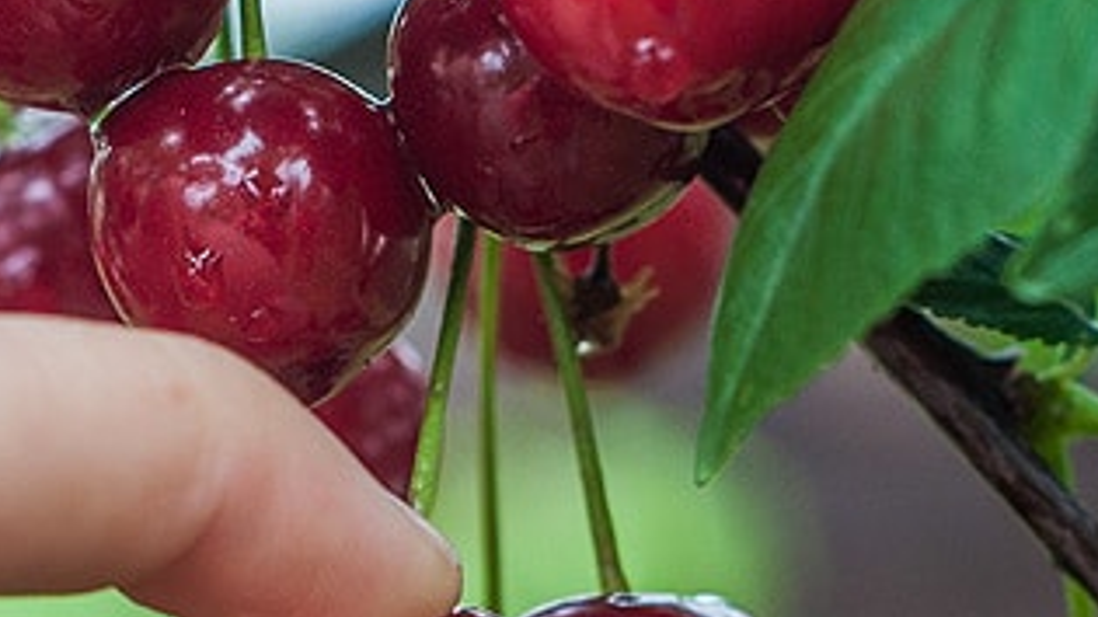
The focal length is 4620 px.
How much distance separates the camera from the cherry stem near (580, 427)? The cherry stem near (580, 427) sits about 28.2 centimetres away.
